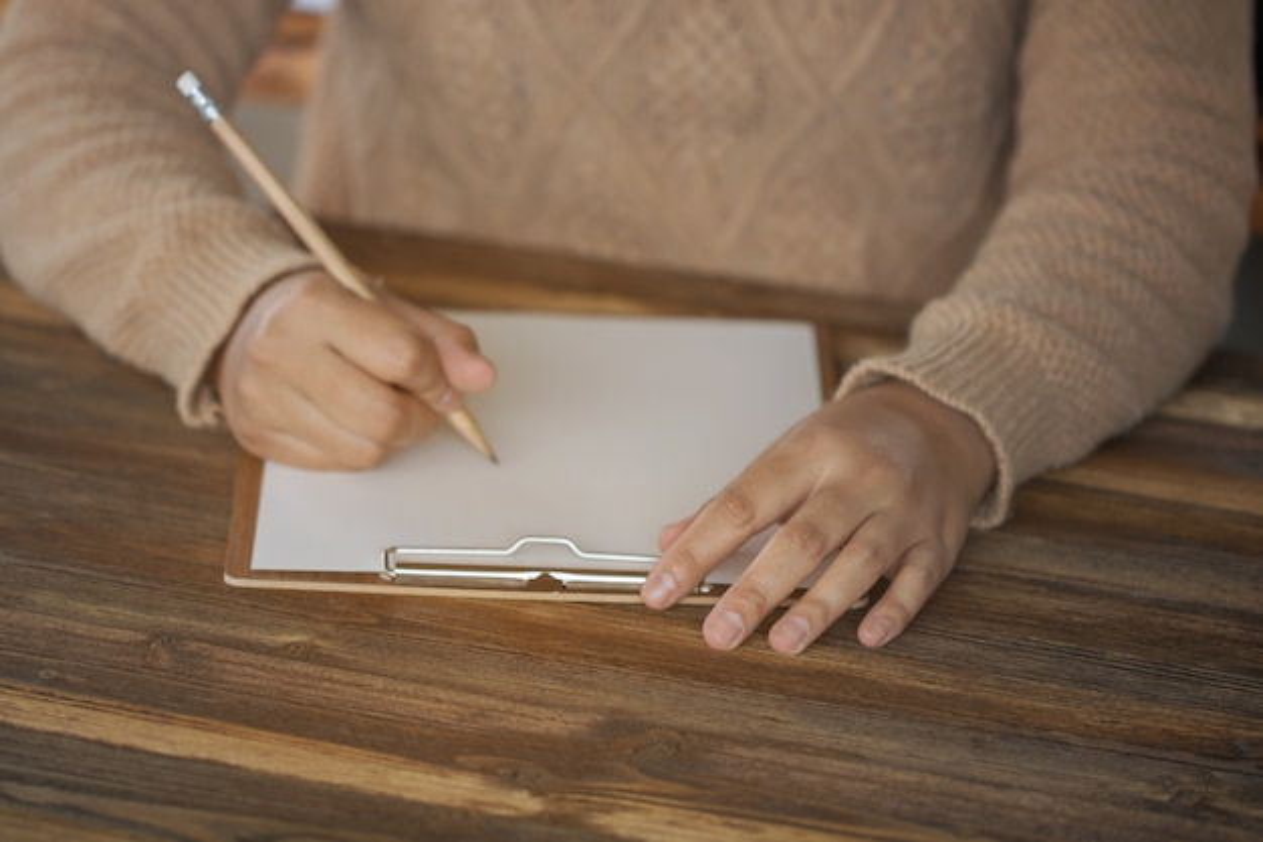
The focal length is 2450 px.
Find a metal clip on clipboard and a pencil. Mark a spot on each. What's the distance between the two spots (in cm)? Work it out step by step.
Metal clip on clipboard: pixel (523, 572), depth ≈ 83.0 cm
Pencil: pixel (305, 225), depth ≈ 89.9 cm
Difference in the image plane ≈ 14.9 cm
Depth difference = 89.9 - 83.0 = 6.9 cm
Straight-line distance = sqrt(difference in the image plane^2 + depth difference^2) = sqrt(14.9^2 + 6.9^2) = 16.4 cm
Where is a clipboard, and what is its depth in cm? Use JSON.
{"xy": [557, 469], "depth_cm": 89.3}
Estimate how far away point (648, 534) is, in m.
0.860
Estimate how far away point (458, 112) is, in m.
1.146
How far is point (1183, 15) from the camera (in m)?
1.014
